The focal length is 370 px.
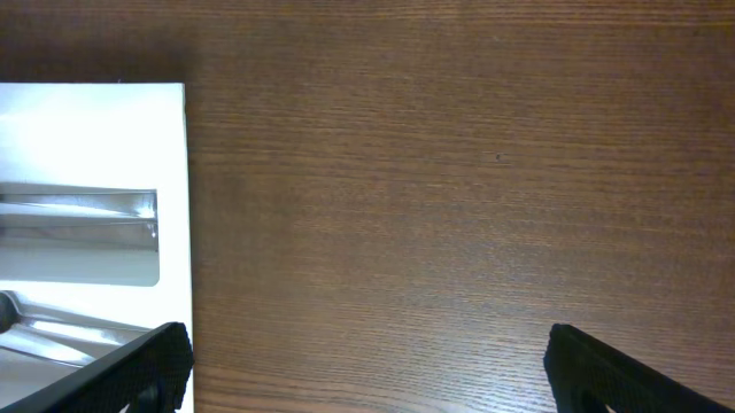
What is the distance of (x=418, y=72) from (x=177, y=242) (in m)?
0.181

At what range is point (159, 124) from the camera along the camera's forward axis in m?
0.206

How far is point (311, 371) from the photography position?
26.2 centimetres

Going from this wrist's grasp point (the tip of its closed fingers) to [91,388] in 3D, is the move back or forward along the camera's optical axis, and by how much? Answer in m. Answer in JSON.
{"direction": "back", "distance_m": 0.032}

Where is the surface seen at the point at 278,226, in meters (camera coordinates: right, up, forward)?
(-0.059, -0.015, 0.257)

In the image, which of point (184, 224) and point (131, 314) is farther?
point (131, 314)

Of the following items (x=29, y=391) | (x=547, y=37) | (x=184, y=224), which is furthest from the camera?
(x=29, y=391)

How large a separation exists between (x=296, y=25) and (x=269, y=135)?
76 mm

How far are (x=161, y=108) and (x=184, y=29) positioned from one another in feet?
0.275

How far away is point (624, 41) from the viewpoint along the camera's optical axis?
0.232 metres

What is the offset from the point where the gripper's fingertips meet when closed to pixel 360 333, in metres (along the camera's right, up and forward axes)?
(-0.003, -0.054, 0.162)

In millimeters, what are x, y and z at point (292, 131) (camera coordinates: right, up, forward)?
(-49, 50, 252)

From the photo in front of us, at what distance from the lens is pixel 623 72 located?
0.234 metres

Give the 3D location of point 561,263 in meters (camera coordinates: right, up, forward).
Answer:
(0.129, -0.038, 0.243)

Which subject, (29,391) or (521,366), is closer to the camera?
(521,366)

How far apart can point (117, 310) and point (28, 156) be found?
12.7cm

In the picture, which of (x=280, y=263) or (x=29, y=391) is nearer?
(x=280, y=263)

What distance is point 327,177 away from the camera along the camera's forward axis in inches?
9.93

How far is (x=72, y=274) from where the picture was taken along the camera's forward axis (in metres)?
0.267

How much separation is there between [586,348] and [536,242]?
179 mm

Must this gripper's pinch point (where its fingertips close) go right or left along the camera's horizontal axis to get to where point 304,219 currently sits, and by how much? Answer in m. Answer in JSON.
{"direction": "left", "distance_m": 0.040}

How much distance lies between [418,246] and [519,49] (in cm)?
14.3

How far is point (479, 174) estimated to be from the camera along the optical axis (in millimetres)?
244

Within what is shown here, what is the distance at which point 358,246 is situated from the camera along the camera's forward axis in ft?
0.831

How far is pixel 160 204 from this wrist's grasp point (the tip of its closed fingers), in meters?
0.164

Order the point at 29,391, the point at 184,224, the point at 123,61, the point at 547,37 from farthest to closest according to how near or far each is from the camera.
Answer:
1. the point at 29,391
2. the point at 123,61
3. the point at 547,37
4. the point at 184,224

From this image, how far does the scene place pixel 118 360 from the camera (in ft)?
0.233
